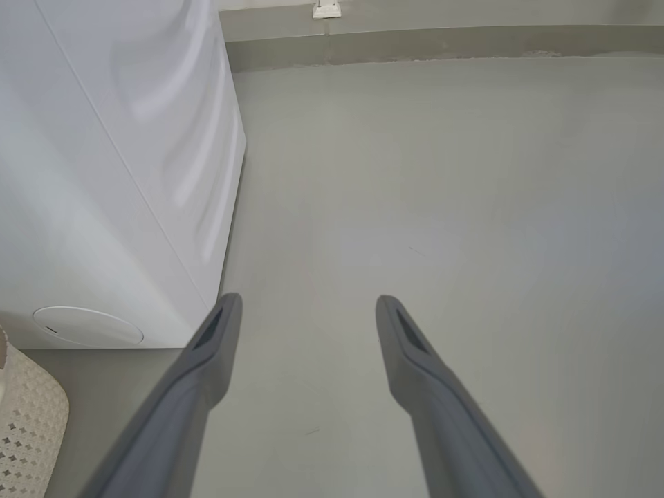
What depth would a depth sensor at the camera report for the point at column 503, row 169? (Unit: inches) 21.6
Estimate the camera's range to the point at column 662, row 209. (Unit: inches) 19.0
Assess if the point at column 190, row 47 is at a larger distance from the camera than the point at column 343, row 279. no
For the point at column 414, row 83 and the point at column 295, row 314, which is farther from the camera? point at column 414, row 83
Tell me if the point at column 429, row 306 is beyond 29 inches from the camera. no
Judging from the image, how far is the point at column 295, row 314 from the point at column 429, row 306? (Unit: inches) 6.1
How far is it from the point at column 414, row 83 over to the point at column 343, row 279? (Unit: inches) 20.5
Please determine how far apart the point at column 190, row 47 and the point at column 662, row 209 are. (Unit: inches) 25.1
